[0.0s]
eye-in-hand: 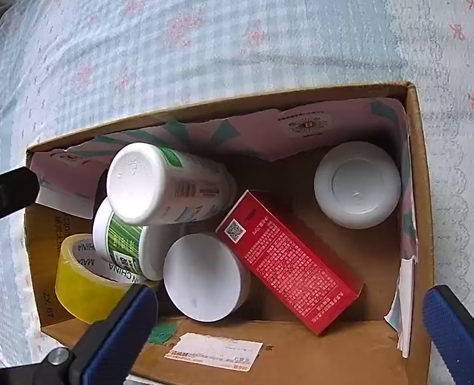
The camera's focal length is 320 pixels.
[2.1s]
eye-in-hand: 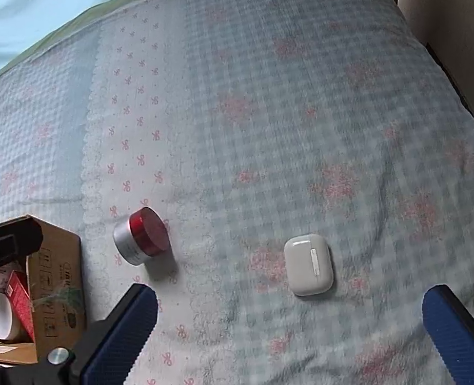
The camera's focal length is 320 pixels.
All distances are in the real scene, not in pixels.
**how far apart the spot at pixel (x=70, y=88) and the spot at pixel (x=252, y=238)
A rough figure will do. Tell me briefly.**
I'd say 441 mm.

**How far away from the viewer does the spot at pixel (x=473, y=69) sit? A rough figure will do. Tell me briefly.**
It's about 429 mm away.

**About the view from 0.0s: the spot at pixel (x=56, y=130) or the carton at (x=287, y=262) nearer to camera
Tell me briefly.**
the carton at (x=287, y=262)

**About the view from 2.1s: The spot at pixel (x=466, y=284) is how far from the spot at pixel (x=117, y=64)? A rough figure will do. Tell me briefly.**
Straight line: 586 mm.

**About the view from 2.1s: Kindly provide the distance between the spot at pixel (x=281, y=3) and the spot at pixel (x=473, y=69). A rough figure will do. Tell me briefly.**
Looks like 372 mm.

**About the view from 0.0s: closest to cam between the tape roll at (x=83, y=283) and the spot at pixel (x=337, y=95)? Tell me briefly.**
Looks like the spot at pixel (x=337, y=95).

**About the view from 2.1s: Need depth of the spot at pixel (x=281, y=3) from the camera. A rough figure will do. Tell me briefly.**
Maybe 440 mm.

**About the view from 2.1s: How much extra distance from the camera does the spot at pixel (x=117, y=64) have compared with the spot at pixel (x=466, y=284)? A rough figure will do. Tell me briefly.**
Roughly 243 mm farther from the camera.

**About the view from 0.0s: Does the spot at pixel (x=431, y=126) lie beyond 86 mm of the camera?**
Yep.

